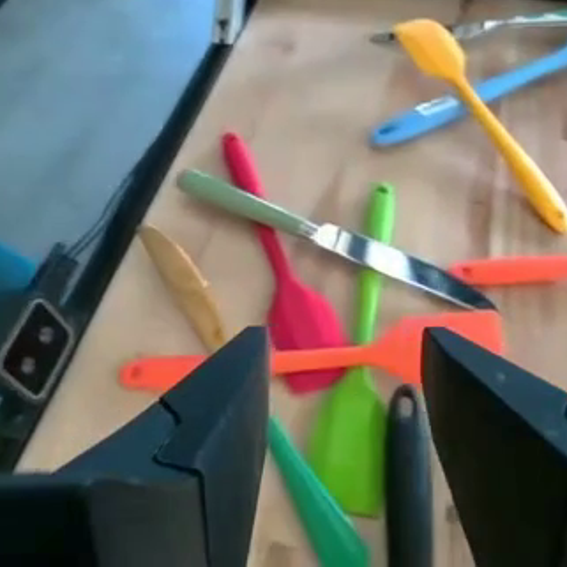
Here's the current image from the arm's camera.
**State whether the green spatula at (357, 408) appears left or right of the gripper.**
right

**How far in front of the tool tip does the black handle at (405, 460) sit along the gripper's axis, ignoring sideways offset (m)? Leave out the unit.**
0.131

**what correction lines the end effector up with the black handle at (405, 460)? horizontal and vertical
Report lengths in m. Leave out the unit. Count right and up as positive.**
(0.041, -0.140)

**Along the approach direction, how far is the green spatula at (357, 408) past the fingertips (m)? Leave out the unit.**
0.153

